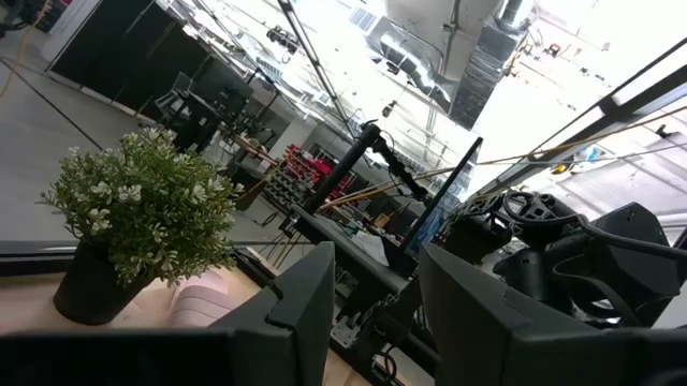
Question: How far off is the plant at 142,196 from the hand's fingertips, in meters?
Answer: I'd put it at 0.310 meters.

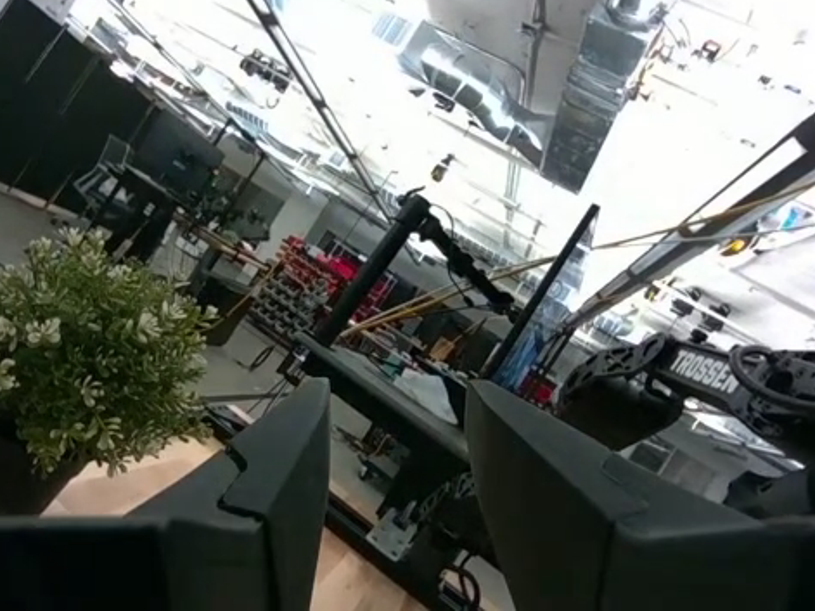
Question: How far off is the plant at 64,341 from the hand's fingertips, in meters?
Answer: I'd put it at 0.304 meters.

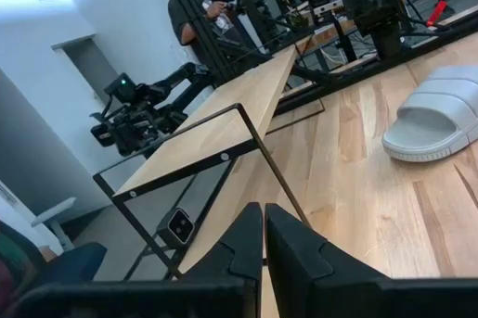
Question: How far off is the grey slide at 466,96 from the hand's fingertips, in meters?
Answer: I'd put it at 0.333 meters.

